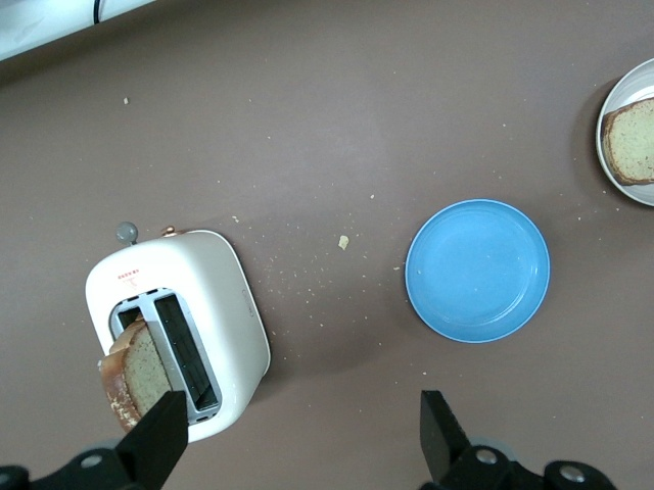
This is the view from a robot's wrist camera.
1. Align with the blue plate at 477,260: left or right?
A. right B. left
A.
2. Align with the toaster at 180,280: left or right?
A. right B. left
B.
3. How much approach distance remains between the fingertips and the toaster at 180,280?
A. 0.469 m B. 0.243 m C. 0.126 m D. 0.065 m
B.
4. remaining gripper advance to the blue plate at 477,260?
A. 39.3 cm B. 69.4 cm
A.
